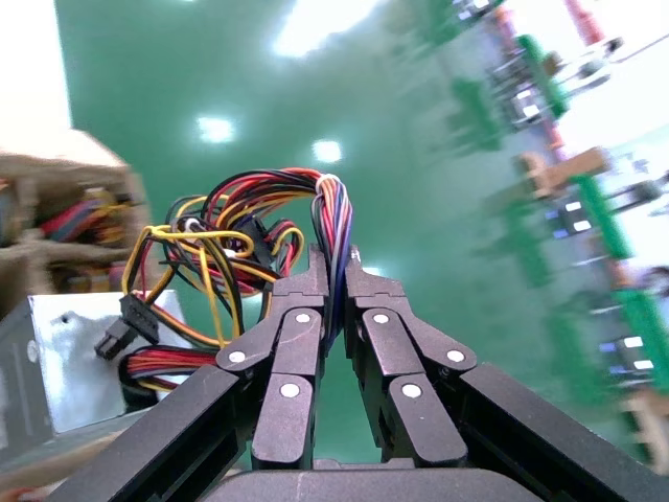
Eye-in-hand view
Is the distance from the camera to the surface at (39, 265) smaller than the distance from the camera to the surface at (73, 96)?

Yes.

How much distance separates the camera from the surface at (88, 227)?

42.0cm.

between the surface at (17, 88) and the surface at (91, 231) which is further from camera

The surface at (17, 88).

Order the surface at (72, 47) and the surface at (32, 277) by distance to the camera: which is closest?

The surface at (32, 277).

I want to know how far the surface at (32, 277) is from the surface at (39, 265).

1.2cm.

